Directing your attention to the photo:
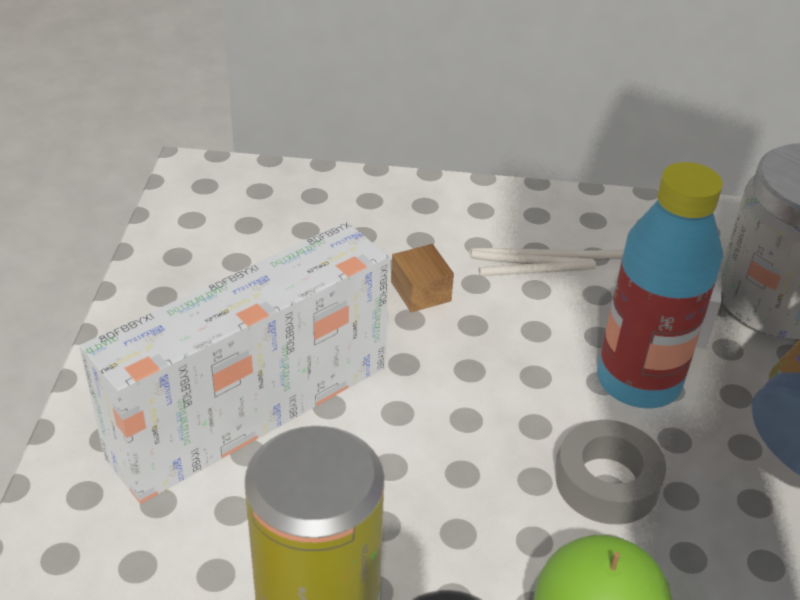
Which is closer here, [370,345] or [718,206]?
[370,345]

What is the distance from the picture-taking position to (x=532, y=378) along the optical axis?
2.094ft

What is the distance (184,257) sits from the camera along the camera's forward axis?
0.71 metres

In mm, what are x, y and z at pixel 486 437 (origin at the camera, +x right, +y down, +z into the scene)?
(48, 76, 603)

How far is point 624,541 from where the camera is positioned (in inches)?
19.42

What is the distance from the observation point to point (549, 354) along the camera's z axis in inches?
25.72

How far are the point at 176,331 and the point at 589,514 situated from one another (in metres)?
0.23

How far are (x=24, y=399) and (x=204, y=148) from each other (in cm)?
61.9

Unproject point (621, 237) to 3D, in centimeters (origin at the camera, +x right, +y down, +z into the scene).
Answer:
(15.0, -4.2, 73.9)

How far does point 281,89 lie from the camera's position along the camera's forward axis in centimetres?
104.2

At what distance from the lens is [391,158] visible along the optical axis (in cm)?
108.3

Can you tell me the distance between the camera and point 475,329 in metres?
0.67

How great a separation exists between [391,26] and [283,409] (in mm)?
499

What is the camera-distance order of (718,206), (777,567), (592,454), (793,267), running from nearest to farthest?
(777,567) → (592,454) → (793,267) → (718,206)

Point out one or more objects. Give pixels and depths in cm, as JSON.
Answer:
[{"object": "bottle", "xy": [663, 290], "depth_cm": 56.5}]

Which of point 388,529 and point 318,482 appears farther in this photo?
point 388,529

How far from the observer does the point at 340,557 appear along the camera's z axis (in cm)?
40.7

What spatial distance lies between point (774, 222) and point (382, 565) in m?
0.30
